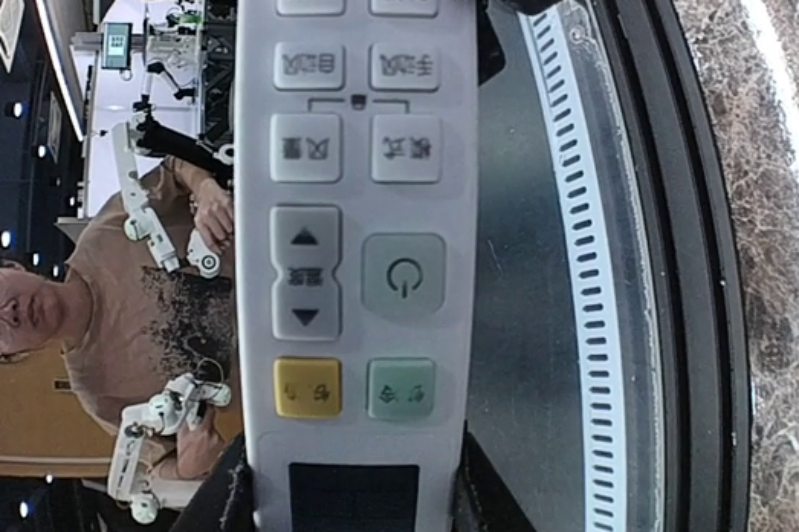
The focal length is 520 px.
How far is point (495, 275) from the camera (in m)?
0.407
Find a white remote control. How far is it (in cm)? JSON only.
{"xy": [355, 92], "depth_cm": 7.3}
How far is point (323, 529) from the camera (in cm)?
7.8
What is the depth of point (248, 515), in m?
0.073
